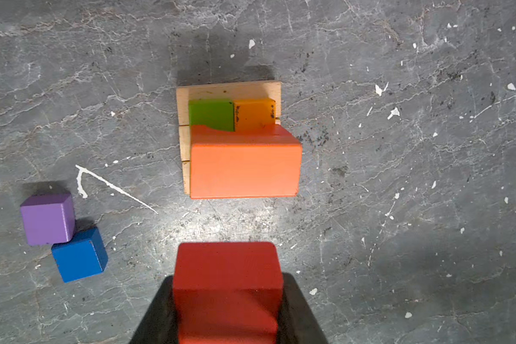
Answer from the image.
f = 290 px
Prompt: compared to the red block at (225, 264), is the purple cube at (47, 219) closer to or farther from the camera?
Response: farther

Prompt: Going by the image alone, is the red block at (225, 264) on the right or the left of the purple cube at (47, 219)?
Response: right

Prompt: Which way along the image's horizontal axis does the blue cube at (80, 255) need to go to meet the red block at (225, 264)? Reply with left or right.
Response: right

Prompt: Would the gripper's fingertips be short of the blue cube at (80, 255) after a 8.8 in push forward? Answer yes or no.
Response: no

